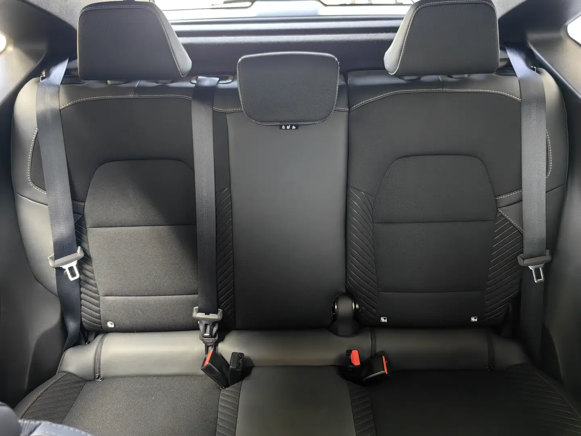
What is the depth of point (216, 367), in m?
1.02
